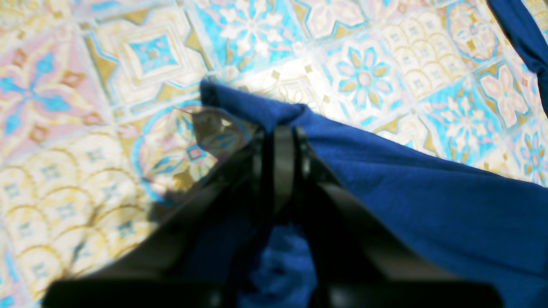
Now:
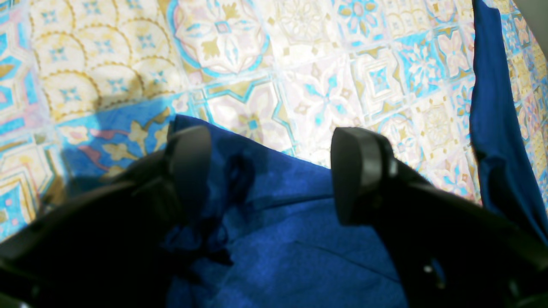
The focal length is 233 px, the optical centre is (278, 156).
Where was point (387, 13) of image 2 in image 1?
[404, 72]
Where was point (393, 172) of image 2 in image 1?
on the gripper
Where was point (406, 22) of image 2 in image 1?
[432, 76]
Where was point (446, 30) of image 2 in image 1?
[490, 68]
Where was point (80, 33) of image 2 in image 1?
[39, 199]
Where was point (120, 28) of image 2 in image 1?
[81, 183]
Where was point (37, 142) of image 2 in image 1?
out of view
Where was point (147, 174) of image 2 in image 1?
on the gripper
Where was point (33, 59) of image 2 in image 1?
out of view
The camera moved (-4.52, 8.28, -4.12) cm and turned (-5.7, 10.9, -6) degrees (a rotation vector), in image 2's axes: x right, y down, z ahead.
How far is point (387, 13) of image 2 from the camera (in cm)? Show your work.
Same point in image 1: (404, 72)
Lens distortion: small
With the camera's turn undone = (404, 72) rotated by (5.7, -10.9, 6) degrees = (364, 64)
Parallax in y = 64 - 13 = 51 px
Pixels from centre = 64 - 156 = -92 px
Depth = (focal length * move down - pixels from centre * move ahead) / parallax = (233 * 8.28 - (-92) * (-4.12)) / 51 = (1929.24 - 379.04) / 51 = 1550.2 / 51 = 30.4 cm
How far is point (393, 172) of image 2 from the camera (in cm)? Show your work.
Same point in image 1: it moves with the camera, so can't triangulate
Depth by eye ~ 7.3 cm
